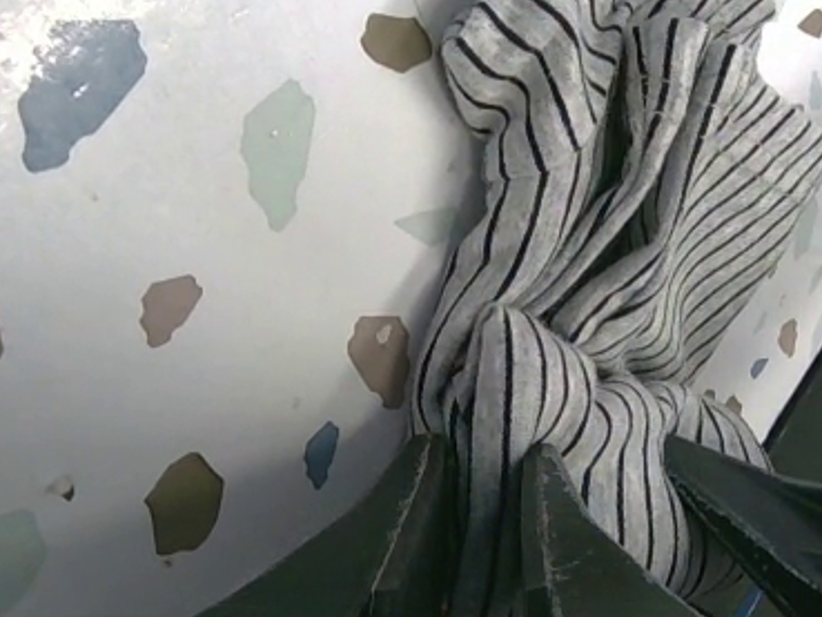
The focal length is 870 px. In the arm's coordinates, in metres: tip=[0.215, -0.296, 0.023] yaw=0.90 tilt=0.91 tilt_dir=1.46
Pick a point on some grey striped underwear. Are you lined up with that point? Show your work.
Grey striped underwear: at (647, 172)
Spot straight below the gripper: (414, 419)
Error right in the image ≈ 0.034 m
Error up in the image ≈ 0.045 m
Image right, in the arm's axes = (cos(yaw), sin(yaw)) = (cos(0.90), sin(0.90)) = (0.622, 0.783)
Image up, in the arm's axes = (-sin(yaw), cos(yaw)) = (-0.783, 0.622)
Move = error right × image right + error up × image up = 0.034 × (0.622, 0.783) + 0.045 × (-0.783, 0.622) = (-0.014, 0.055) m
New position = tip + move = (0.215, -0.296) + (-0.014, 0.055) = (0.201, -0.241) m
Distance to move = √((-0.014)² + 0.055²) = 0.057 m
Lined up (within 0.02 m)? 0.057 ≥ 0.02, so no
